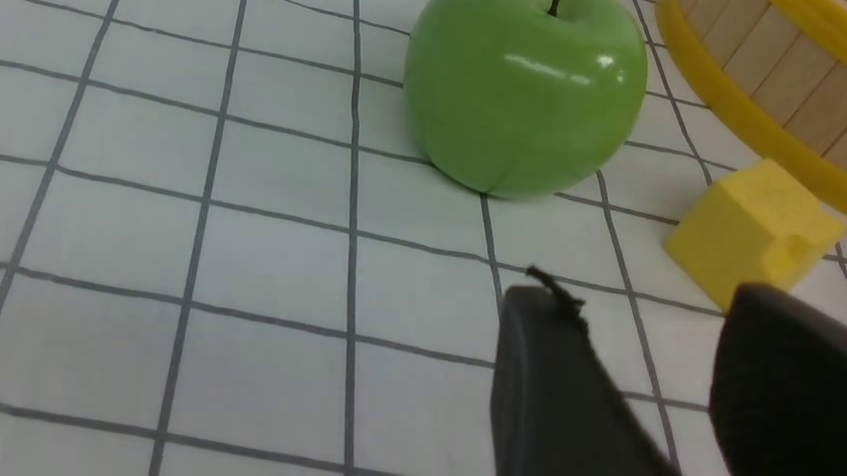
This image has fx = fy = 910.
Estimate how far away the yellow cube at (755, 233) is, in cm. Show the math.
Real size ~ 5.0 cm
Edge pixels: (701, 288), (803, 186)
Apparent size = sqrt((803 - 701)**2 + (288 - 186)**2) = 144 px
Distance from the camera = focal length * real size / apparent size = 910 * 5.0 / 144 = 31.6 cm
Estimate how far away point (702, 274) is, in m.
0.321
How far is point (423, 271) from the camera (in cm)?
29.4
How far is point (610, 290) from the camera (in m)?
0.310
